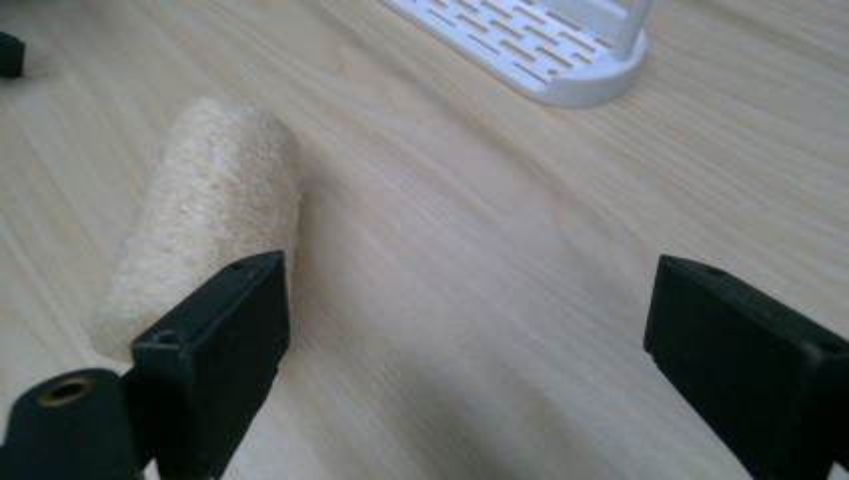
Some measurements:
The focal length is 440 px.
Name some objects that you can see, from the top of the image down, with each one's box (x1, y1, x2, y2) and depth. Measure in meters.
1. white plastic rack: [386, 0, 651, 108], 0.215 m
2. beige loofah sponge: [88, 98, 300, 362], 0.124 m
3. black plastic part: [124, 252, 290, 478], 0.072 m
4. black plastic part: [645, 256, 849, 480], 0.077 m
5. black plastic part: [0, 370, 140, 480], 0.060 m

